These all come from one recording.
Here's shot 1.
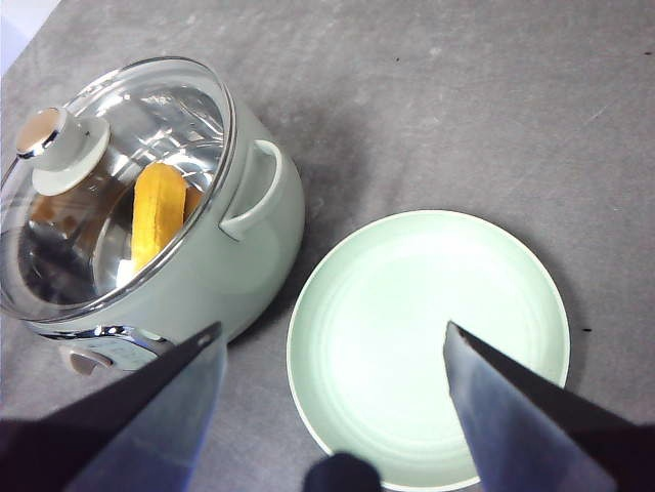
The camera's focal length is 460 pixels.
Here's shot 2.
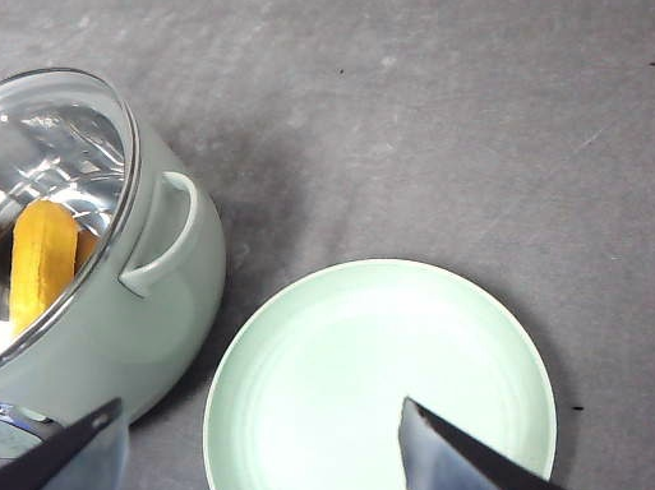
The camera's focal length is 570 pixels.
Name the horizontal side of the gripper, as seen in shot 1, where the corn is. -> left
